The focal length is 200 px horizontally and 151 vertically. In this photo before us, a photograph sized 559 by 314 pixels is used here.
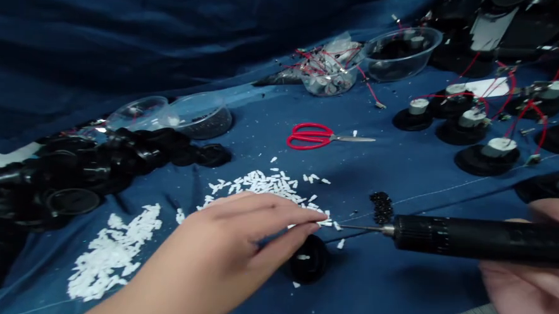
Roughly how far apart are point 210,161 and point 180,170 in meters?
0.072

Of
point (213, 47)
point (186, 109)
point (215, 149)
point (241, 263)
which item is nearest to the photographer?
point (241, 263)

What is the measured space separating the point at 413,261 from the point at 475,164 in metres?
0.176

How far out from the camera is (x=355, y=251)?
0.192 meters

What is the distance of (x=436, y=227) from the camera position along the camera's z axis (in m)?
0.115

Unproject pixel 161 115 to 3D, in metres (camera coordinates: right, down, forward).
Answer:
(-0.286, -0.131, 0.554)

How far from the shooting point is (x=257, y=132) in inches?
16.23

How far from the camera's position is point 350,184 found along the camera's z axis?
10.34 inches

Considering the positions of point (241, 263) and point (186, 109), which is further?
point (186, 109)

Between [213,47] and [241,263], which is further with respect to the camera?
[213,47]

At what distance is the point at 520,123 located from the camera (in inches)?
9.54

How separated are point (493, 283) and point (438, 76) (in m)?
0.446

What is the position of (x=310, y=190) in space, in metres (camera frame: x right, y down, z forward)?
(0.045, 0.063, 0.273)

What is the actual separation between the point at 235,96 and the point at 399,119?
1.281 ft

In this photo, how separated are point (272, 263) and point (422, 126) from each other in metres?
0.337

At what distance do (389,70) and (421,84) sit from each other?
0.072m

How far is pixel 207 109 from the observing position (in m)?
0.533

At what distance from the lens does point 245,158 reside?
0.362 meters

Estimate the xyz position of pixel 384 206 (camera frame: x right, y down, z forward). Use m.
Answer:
(0.129, 0.081, 0.222)

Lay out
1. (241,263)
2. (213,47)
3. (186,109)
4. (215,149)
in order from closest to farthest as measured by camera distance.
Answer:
(241,263) → (215,149) → (213,47) → (186,109)

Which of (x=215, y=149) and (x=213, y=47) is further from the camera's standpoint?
(x=213, y=47)

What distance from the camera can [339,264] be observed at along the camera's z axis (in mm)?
187

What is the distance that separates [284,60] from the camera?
48.5 cm
